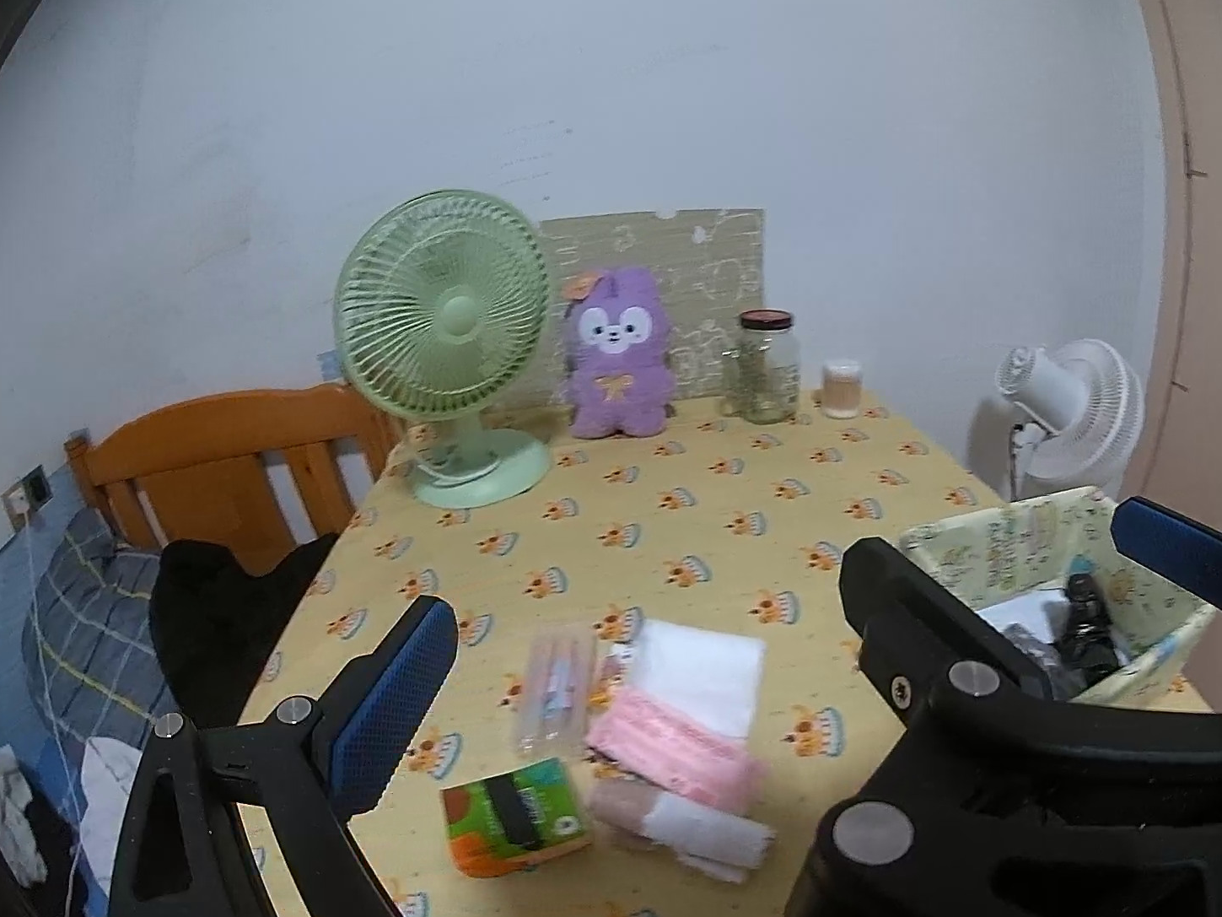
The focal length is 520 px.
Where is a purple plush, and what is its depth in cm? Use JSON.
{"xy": [617, 365], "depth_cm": 63.5}
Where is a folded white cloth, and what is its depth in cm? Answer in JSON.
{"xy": [702, 673], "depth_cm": 25.9}
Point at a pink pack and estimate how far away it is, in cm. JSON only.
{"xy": [672, 749], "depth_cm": 23.4}
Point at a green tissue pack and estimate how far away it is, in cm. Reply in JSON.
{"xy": [516, 817], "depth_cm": 20.5}
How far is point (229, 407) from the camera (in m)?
0.63
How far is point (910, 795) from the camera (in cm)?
4.4
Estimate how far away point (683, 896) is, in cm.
18.4
